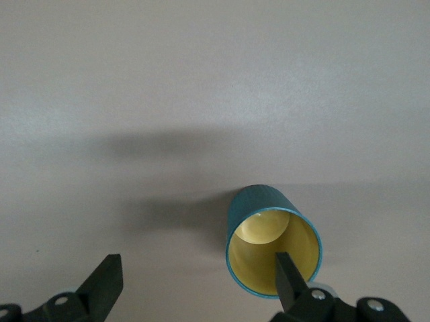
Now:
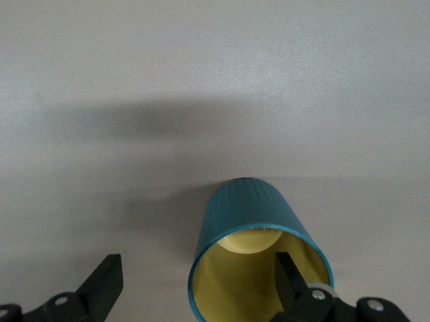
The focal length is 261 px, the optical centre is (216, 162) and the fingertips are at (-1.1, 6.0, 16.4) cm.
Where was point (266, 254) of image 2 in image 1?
[277, 243]
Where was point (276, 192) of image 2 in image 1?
[280, 194]
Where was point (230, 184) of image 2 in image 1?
[243, 190]
